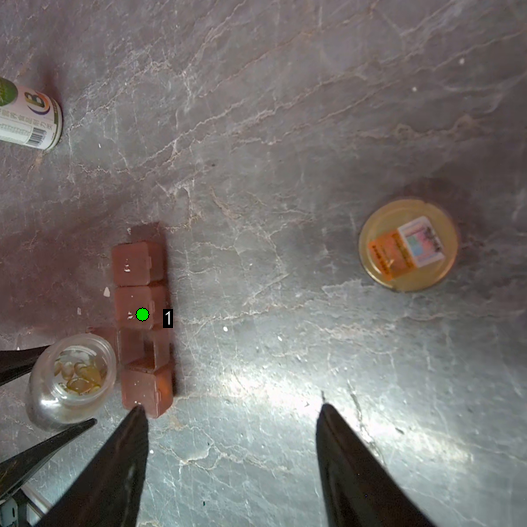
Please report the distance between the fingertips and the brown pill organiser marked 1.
Approx. 12.8 centimetres
